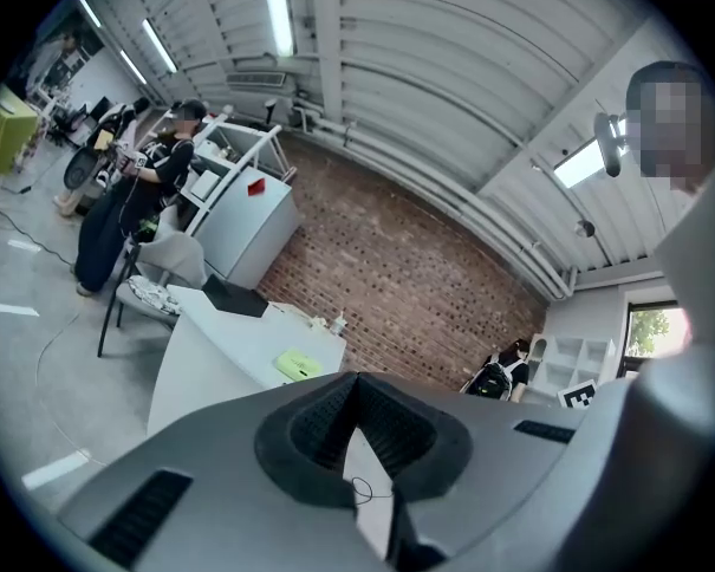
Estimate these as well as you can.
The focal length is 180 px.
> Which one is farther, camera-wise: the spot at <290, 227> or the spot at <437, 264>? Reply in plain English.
Comparing the spot at <437, 264> and the spot at <290, 227>, the more distant object is the spot at <437, 264>.
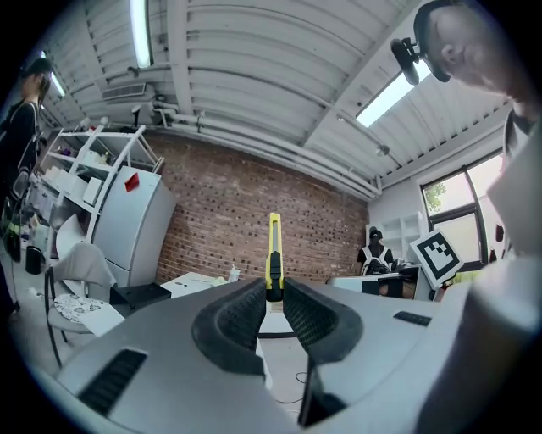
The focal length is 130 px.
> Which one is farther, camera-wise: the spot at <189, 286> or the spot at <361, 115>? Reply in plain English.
Comparing the spot at <361, 115> and the spot at <189, 286>, the more distant object is the spot at <361, 115>.
